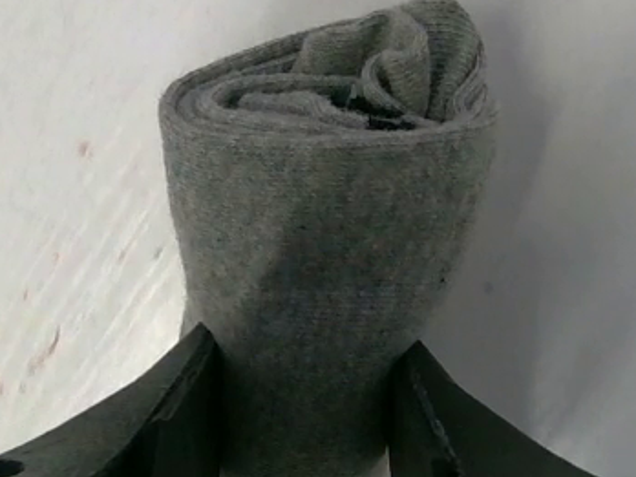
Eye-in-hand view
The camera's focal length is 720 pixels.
Determine whether the spot at <189, 145> is positioned farther from the camera than the spot at <616, 121>. Return a boolean.
=> False
For this image, determine the depth of the spot at <64, 399>. Give it in metres.
=> 0.179
From where this photo was taken, how far away is the spot at <61, 459>? Give it in metres.
=> 0.079
Figure out the depth difference between the spot at <635, 402> and the closer spot at <357, 105>
Give it in metres.
=> 0.034
distance from camera to the rolled grey sock near <326, 234>? Give it in metres.
=> 0.107
